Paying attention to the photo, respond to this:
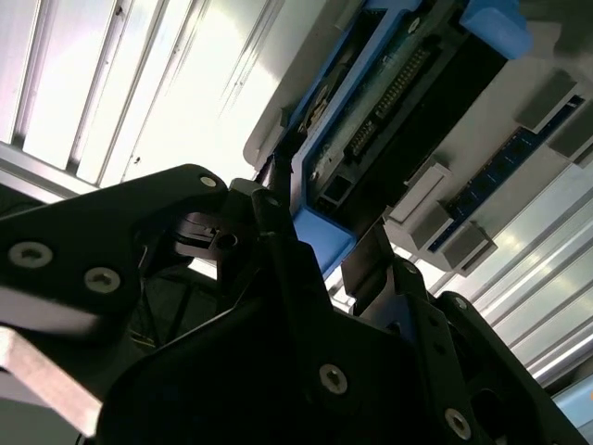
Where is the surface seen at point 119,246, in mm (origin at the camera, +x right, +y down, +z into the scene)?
(-34, 5, 71)

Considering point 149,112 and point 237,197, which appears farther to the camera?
point 149,112

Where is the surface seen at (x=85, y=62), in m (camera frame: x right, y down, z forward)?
(-0.138, -0.104, 0.240)

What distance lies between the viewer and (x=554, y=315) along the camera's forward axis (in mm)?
355

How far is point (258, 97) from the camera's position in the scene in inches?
9.92

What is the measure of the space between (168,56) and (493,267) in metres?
0.312

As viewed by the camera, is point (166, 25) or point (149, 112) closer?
point (166, 25)

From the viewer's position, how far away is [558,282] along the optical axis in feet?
1.093

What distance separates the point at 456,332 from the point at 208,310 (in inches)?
53.87

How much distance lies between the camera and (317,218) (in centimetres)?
11.4

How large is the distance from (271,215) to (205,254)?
2.2 centimetres

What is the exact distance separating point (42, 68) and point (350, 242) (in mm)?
249

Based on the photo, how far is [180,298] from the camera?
1.326m

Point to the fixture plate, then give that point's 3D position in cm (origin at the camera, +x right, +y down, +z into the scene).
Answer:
(566, 64), at (8.7, -5.0, 11.6)

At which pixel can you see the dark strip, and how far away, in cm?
[504,167], 24.9 cm

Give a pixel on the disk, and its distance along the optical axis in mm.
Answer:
(397, 101), 103 mm

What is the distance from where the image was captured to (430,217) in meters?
0.284

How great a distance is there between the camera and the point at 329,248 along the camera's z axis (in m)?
0.120

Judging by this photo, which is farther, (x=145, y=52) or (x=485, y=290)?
(x=485, y=290)

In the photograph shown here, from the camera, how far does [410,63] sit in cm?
10.0
